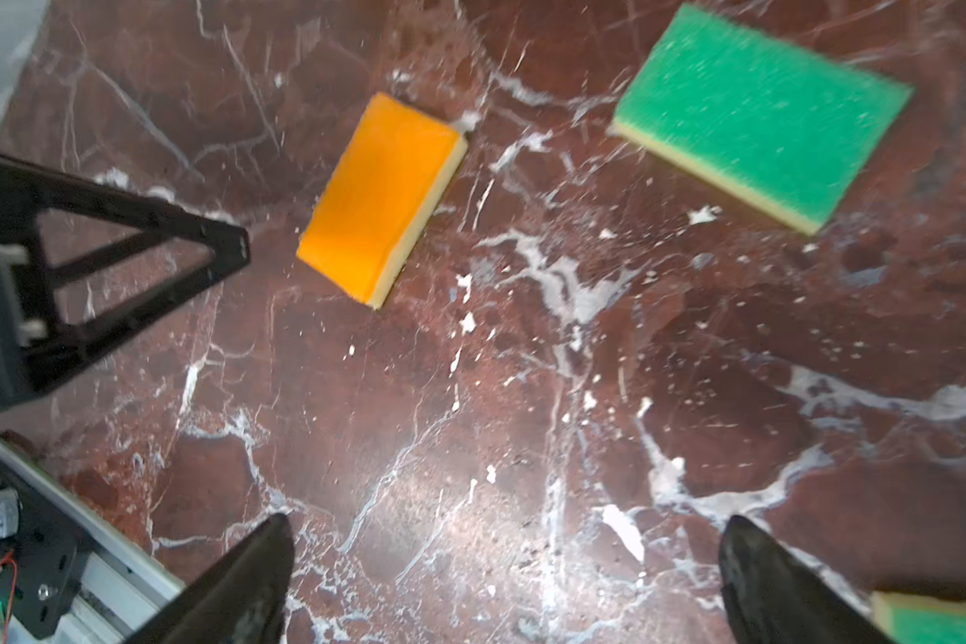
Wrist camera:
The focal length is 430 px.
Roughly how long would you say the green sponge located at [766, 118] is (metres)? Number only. 0.113
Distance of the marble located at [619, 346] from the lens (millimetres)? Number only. 231
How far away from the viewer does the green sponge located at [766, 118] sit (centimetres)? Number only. 20.8
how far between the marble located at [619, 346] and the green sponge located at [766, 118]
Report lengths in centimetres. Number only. 12.7
